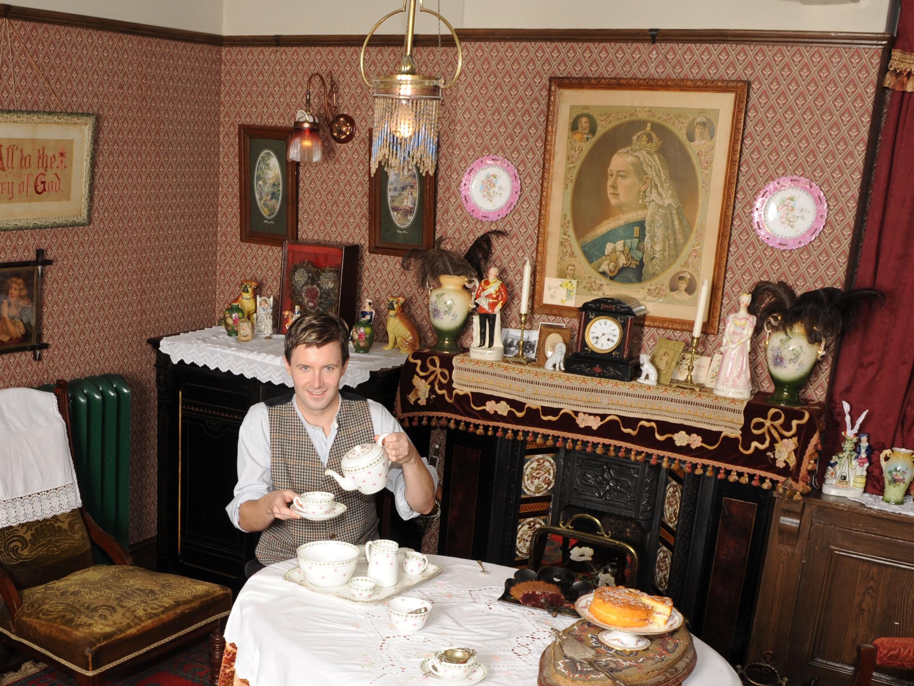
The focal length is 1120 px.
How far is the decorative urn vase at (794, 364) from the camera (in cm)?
473.4
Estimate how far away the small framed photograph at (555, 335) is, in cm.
541.8
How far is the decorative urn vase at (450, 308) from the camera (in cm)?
545.7
